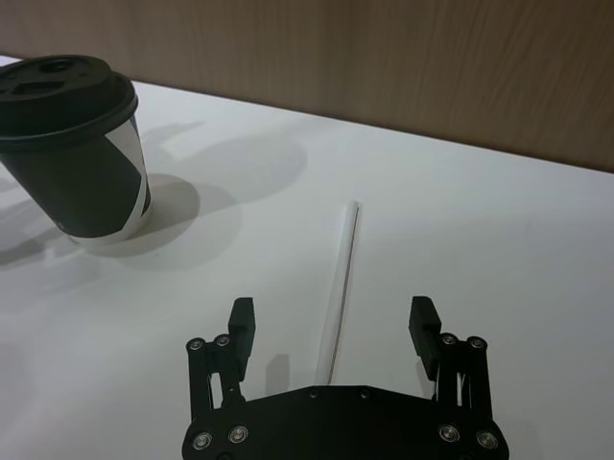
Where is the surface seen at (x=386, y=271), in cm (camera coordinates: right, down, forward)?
(5.3, 2.8, 25.3)

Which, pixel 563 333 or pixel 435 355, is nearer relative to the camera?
pixel 435 355

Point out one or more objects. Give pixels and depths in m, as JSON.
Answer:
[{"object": "straw", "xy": [344, 269], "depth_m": 0.253}]

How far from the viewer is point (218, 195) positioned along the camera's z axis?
309 mm

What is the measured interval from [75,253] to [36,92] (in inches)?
4.23

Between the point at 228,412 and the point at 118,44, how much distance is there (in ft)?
1.478

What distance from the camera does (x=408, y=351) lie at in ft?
0.693

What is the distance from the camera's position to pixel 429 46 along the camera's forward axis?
12.44 inches

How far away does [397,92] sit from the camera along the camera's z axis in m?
0.354

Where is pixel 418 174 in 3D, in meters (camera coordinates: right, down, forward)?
(0.098, -0.048, 0.334)

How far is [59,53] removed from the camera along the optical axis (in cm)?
45.9

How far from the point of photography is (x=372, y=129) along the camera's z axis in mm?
386

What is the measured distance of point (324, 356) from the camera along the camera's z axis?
8.17 inches

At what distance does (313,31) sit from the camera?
339 millimetres

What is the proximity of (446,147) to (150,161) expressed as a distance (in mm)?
279

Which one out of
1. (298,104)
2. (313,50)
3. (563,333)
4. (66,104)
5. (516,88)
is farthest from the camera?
(298,104)

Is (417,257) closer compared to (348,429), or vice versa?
(348,429)

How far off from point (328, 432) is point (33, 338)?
0.651 feet
